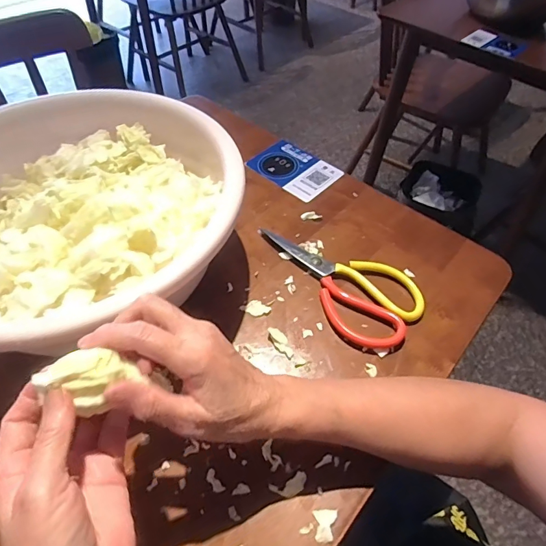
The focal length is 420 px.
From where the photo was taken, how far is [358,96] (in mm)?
2310

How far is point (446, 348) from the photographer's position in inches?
17.35

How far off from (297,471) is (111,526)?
159mm

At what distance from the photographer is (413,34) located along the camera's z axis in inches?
41.96

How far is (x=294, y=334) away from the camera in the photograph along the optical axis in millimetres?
452

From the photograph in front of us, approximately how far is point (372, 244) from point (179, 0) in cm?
182.5

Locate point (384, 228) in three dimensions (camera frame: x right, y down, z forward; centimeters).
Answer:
(14.8, -5.9, 55.3)

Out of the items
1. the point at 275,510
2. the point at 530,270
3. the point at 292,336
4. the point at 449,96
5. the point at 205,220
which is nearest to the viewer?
the point at 275,510

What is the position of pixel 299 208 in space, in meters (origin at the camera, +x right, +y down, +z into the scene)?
(0.037, -0.089, 0.572)

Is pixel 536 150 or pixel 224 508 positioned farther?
pixel 536 150

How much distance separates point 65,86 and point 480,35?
35.69 inches

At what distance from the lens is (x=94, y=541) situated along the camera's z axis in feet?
0.796

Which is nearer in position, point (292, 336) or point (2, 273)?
point (2, 273)

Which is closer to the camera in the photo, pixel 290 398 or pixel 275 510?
pixel 290 398

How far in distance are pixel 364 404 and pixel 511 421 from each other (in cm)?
11.7

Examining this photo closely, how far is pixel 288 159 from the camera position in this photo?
0.634m

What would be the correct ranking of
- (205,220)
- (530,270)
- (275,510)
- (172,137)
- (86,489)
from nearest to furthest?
(86,489)
(275,510)
(205,220)
(172,137)
(530,270)

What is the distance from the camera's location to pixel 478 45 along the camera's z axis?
3.060 feet

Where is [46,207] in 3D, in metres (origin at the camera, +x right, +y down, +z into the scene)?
(-0.215, -0.063, 0.409)

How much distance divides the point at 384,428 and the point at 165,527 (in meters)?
0.187

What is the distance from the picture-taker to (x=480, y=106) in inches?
62.45

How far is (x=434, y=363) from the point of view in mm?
431

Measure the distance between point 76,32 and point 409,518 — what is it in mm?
2176
